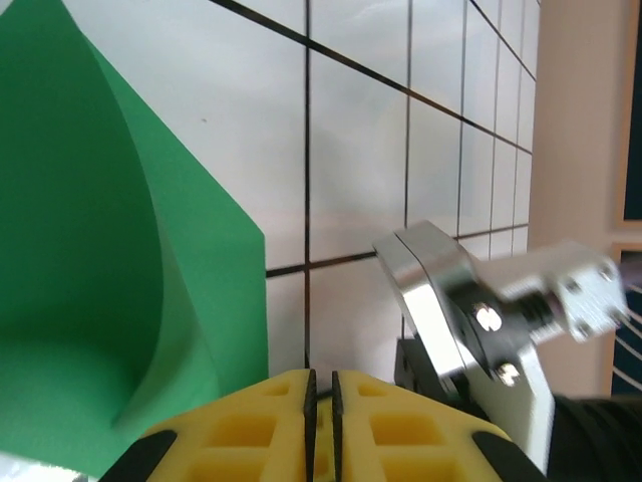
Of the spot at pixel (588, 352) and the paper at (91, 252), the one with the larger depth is the spot at pixel (588, 352).
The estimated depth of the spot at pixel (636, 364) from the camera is 22 inches.
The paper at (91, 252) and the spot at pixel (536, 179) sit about 25 inches from each other.
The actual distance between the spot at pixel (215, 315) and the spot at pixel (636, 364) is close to 25 inches.
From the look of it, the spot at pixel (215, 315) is 6 inches from the camera.
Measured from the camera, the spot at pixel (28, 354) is 4 inches away.
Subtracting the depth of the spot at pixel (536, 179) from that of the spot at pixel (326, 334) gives -16 inches.
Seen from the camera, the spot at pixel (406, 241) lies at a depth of 5 inches.
